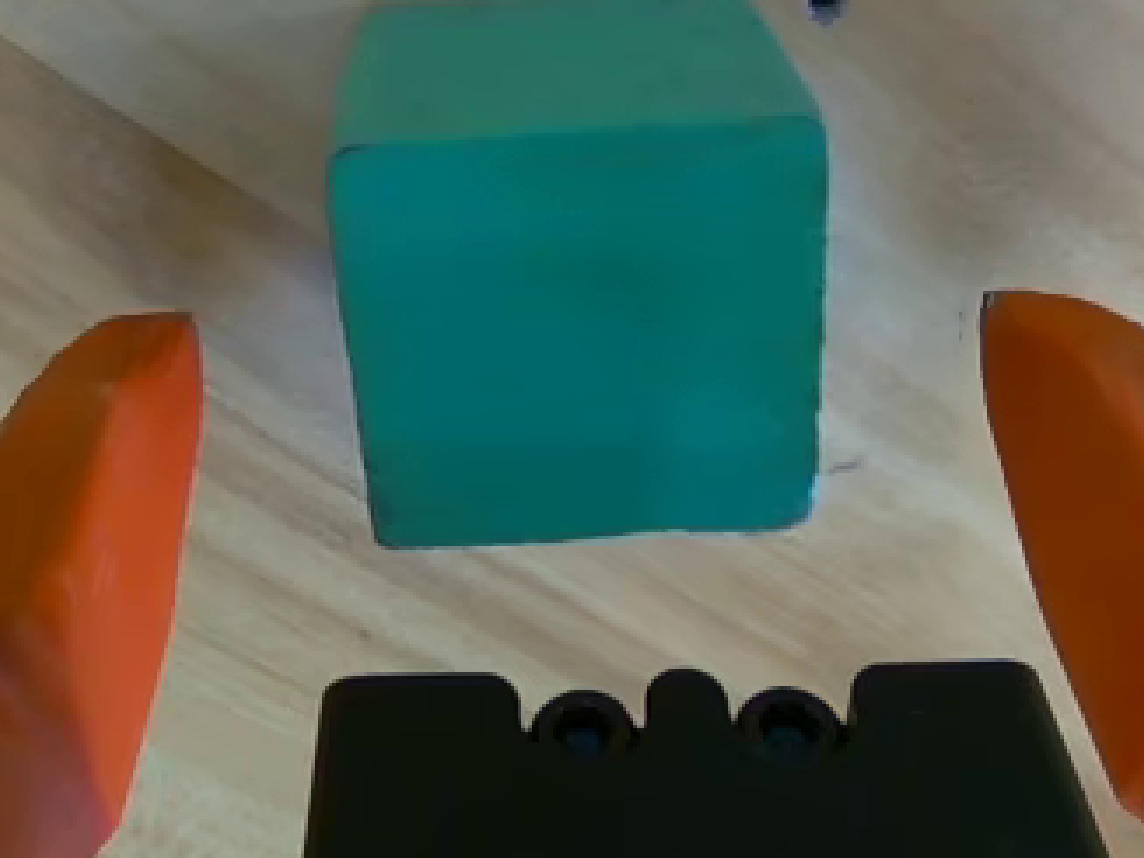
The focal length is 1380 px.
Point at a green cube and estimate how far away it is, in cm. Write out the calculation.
Location: (575, 180)
Edges: (340, 279), (822, 254)
Apparent span = √((822 − 340)² + (279 − 254)²) = 483 px
Physical span ≈ 4.0 cm
Depth = focal length × physical span ÷ apparent span = 1380 × 4.0 ÷ 483 = 11.4 cm
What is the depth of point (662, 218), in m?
0.112
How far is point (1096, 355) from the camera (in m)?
0.120
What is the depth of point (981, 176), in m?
0.154
